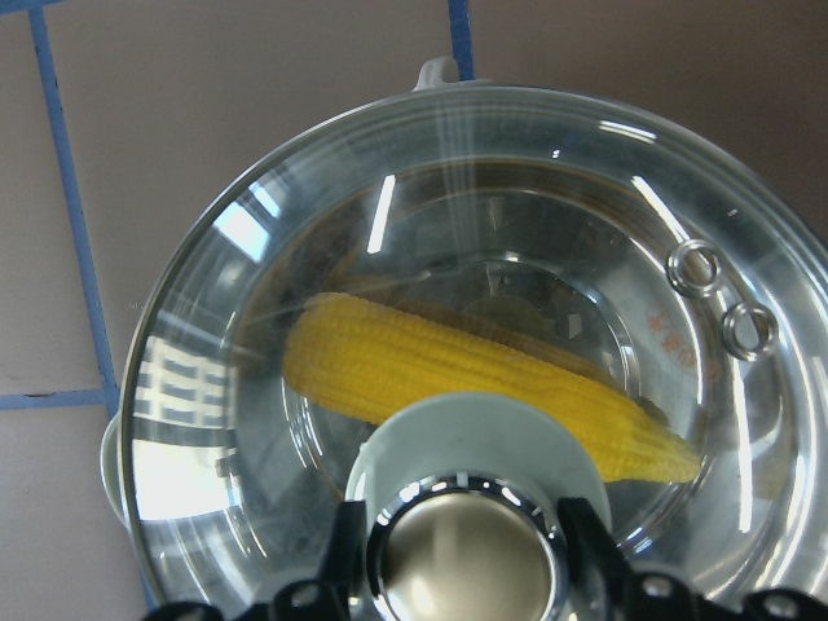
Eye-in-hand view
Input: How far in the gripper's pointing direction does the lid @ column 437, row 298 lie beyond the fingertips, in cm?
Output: 10.6 centimeters
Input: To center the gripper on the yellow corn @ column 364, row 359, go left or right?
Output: left
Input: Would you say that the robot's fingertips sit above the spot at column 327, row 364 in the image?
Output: no
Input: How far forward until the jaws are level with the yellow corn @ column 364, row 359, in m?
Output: 0.089 meters
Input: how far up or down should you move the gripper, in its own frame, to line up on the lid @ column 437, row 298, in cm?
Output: up by 5.5 centimeters
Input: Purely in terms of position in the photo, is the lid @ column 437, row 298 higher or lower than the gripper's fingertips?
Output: higher
